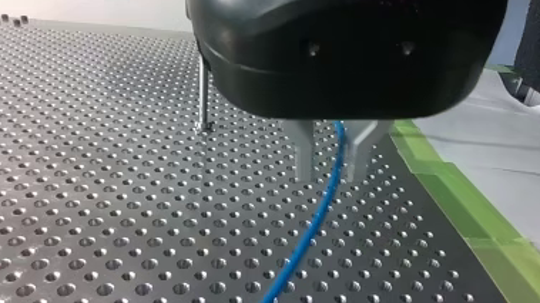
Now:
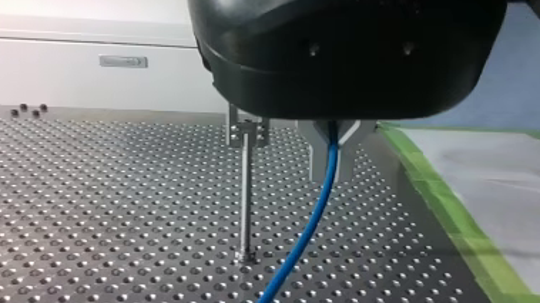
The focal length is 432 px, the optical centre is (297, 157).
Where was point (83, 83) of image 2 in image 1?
[63, 11]
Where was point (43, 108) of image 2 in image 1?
[24, 19]
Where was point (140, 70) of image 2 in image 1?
[120, 0]
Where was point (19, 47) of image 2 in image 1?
out of view
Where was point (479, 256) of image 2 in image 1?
[408, 140]
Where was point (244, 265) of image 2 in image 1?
[202, 133]
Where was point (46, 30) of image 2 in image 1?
out of view
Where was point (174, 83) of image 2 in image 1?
[154, 15]
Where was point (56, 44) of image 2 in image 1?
out of view
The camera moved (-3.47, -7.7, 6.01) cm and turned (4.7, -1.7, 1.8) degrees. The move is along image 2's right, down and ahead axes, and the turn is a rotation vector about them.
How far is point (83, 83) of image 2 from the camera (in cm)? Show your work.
In image 1: (63, 11)
Lens distortion: small
With the camera's turn undone = (63, 11) rotated by (-4.7, 1.7, -1.8) degrees = (81, 58)
Parallax in y = 58 − 83 = -25 px
Pixels from centre = 58 − 157 = -99 px
Depth = (focal length × move down − pixels from centre × move ahead) / parallax = (432 × (-7.7) − (-99) × 6.01) / (-25) = (-3326.4 − (-594.99)) / (-25) = -2731.41 / (-25) = 109.3 cm
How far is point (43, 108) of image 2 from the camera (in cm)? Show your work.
In image 1: (24, 19)
Lens distortion: small
With the camera's turn undone = (24, 19) rotated by (-4.7, 1.7, -1.8) degrees = (44, 67)
Parallax in y = 67 − 108 = -41 px
Pixels from centre = 67 − 157 = -90 px
Depth = (focal length × move down − pixels from centre × move ahead) / parallax = (432 × (-7.7) − (-90) × 6.01) / (-41) = (-3326.4 − (-540.9)) / (-41) = -2785.5 / (-41) = 67.9 cm
